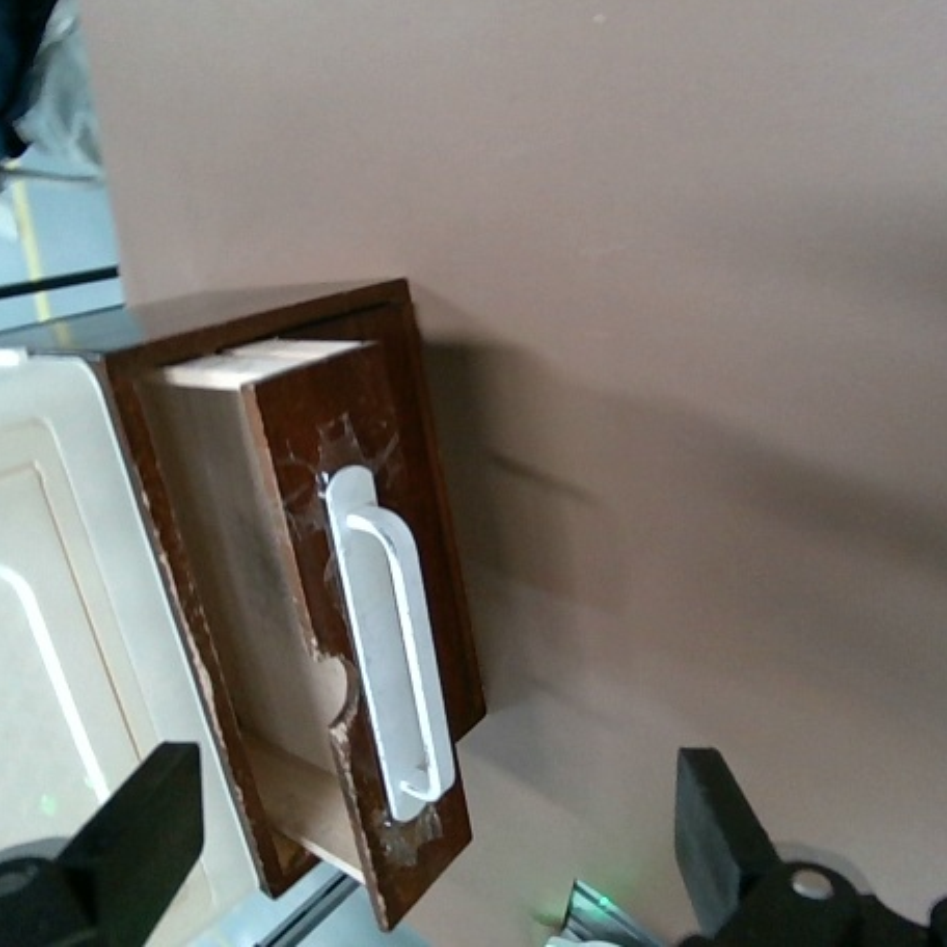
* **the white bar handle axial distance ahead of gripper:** 10 inches
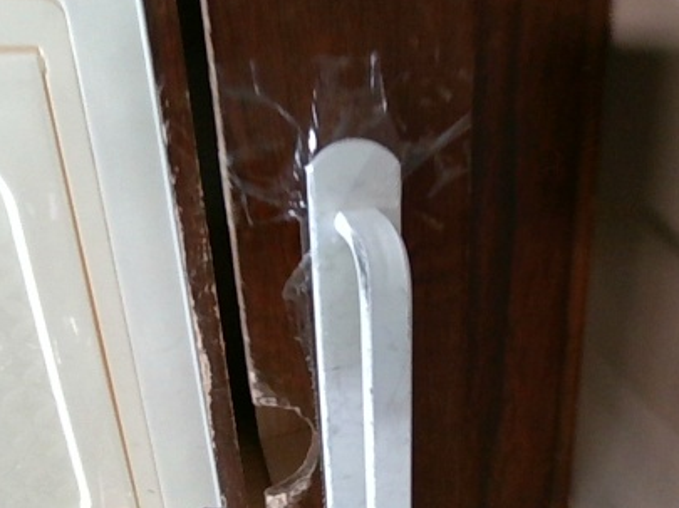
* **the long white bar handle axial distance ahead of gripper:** 2 inches
